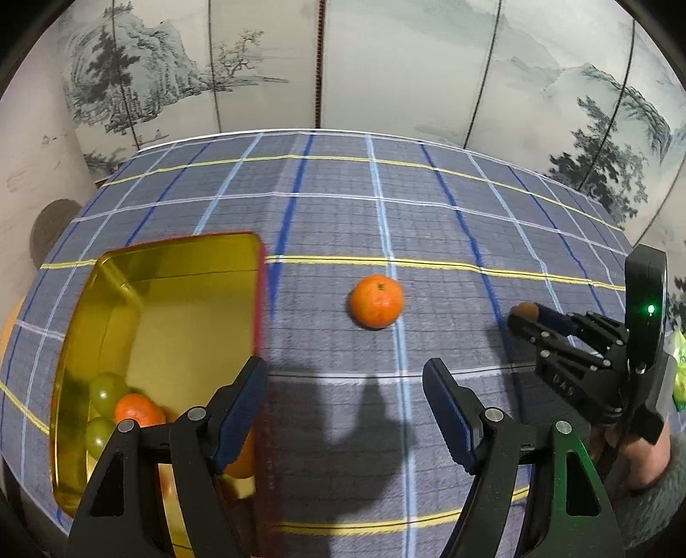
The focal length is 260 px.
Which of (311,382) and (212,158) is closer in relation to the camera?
(311,382)

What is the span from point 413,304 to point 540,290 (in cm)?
16.9

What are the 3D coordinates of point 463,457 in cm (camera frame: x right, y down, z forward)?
(3.7, 5.2, 6.4)

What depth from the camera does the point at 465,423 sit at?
69 millimetres

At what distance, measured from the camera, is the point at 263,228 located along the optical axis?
0.26 meters

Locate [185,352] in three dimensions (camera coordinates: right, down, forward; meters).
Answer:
(-0.126, 0.049, 0.178)

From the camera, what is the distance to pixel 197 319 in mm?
195

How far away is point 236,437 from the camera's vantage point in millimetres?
73

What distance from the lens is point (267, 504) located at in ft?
0.40

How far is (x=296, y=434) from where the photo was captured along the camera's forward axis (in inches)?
6.05

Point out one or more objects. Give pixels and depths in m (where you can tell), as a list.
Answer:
- folding screen (386, 65)
- tin (180, 258): 0.199 m
- plaid cloth (343, 206): 0.294 m

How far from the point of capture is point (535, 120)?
0.55 m

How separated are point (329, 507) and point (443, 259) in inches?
9.42

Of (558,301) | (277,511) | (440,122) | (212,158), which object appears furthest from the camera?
(440,122)

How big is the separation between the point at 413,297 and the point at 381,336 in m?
0.05

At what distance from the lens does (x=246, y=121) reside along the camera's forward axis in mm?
798

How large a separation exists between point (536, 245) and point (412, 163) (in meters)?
0.23
